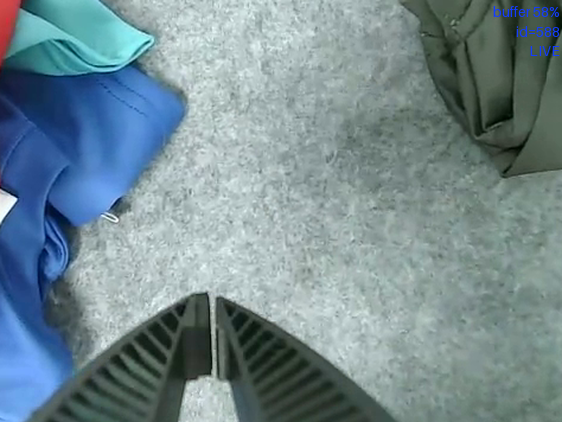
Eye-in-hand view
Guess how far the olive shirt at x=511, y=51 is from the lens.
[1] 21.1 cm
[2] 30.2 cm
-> [1]
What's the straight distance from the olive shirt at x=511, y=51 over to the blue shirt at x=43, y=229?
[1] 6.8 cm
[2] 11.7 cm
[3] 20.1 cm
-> [3]
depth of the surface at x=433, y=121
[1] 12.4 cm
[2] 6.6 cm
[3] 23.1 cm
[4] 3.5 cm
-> [3]
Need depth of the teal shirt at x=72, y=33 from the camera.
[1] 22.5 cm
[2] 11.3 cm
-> [1]
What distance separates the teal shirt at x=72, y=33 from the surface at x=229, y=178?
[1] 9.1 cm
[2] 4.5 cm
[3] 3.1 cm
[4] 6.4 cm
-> [1]
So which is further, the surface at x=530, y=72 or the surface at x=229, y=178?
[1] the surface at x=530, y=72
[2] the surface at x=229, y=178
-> [2]
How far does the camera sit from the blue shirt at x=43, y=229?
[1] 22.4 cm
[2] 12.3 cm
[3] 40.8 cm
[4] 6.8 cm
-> [1]
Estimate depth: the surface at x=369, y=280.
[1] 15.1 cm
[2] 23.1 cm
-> [2]
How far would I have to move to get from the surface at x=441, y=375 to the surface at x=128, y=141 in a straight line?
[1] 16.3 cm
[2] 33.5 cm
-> [1]
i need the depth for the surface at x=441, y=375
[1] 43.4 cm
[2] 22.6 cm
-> [2]
